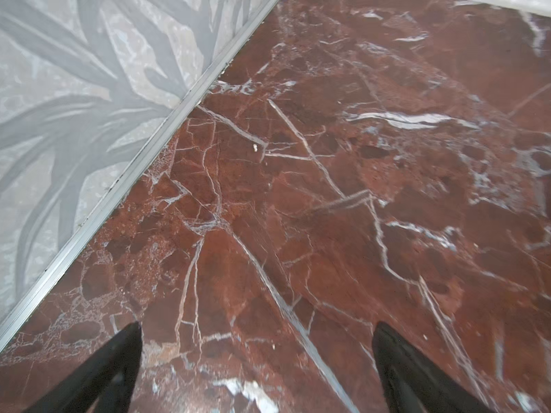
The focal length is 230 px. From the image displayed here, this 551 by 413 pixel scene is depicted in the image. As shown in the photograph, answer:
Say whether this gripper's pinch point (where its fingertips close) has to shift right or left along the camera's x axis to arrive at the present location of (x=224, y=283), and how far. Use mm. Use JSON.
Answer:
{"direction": "left", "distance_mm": 39}

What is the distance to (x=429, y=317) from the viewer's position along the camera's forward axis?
0.194 m

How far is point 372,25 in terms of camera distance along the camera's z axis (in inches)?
11.90

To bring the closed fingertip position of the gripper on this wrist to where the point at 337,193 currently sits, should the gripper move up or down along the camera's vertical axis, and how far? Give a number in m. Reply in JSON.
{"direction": "up", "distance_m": 0.063}

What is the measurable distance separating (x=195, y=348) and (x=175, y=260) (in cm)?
7.5

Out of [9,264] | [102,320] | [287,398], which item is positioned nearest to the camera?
[287,398]

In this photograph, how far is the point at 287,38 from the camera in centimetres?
30.7

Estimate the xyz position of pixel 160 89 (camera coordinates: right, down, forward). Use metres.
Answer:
(-0.162, -0.153, 0.311)

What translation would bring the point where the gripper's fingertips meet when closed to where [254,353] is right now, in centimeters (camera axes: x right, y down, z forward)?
(-0.9, 6.3, 9.8)

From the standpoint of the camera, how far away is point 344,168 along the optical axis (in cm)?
24.1

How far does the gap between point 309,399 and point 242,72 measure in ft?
1.070

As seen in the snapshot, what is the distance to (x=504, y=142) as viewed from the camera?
0.783 feet

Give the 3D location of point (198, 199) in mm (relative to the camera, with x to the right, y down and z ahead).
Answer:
(-83, -7, 240)

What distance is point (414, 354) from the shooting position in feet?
0.254

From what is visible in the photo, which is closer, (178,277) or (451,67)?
(178,277)

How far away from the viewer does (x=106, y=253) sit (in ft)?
0.744

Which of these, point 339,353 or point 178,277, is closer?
point 339,353

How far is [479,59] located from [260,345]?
0.358 meters

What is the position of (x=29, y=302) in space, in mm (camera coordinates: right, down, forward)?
(-299, 108, 256)

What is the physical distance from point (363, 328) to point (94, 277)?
25.6 cm

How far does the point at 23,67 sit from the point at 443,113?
1.316ft

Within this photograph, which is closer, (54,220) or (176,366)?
(176,366)

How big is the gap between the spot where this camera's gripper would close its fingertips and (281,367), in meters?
0.118

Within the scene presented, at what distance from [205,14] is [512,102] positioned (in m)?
0.377

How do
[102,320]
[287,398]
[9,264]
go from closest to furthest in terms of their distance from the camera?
[287,398] < [102,320] < [9,264]

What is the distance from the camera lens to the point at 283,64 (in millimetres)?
292

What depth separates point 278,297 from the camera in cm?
20.5
